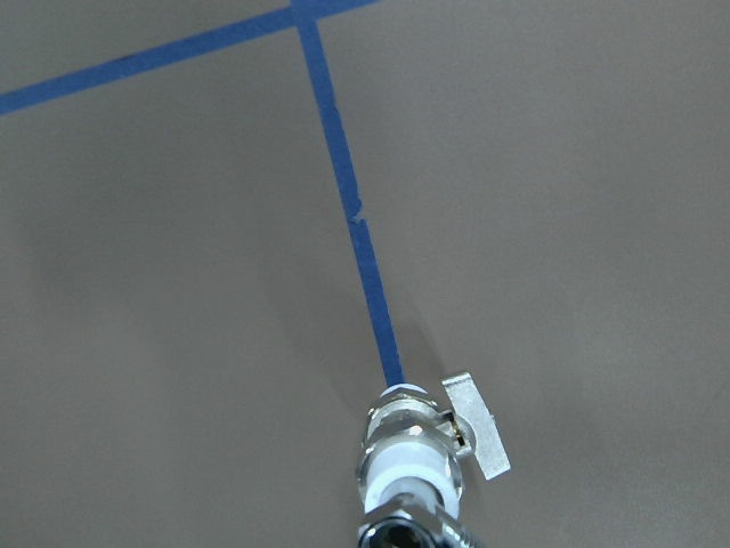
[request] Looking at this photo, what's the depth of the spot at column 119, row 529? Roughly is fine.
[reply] 30 centimeters
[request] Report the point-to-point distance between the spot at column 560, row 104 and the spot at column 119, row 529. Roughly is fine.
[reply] 33 centimeters
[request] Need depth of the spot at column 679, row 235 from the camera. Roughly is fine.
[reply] 26 centimeters
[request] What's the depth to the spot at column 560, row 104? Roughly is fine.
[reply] 26 centimeters
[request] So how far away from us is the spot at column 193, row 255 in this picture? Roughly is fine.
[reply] 28 centimeters
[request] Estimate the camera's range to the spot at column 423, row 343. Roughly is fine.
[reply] 27 centimeters
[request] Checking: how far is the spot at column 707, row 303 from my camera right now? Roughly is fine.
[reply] 26 centimeters
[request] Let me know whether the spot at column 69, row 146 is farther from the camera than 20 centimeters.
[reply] yes
